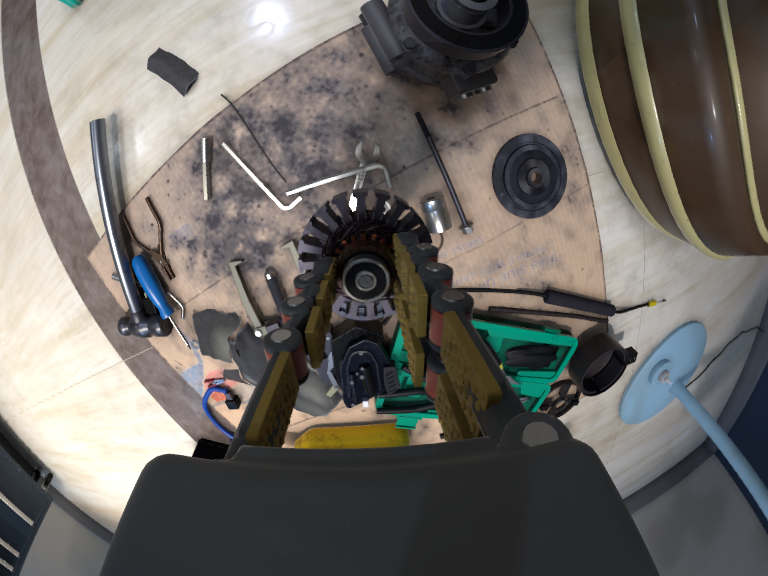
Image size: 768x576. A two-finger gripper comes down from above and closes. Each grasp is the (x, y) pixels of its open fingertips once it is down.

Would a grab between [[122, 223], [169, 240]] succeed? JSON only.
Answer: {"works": true}

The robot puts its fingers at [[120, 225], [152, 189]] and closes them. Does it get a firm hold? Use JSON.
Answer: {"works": false, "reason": "slips"}

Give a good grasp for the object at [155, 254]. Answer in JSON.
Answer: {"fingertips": [[130, 243], [168, 214]]}

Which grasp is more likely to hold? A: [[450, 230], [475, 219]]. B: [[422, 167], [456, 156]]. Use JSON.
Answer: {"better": "B", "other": "off_balance"}

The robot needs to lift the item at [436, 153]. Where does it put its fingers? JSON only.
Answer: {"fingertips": [[435, 187], [458, 176]]}

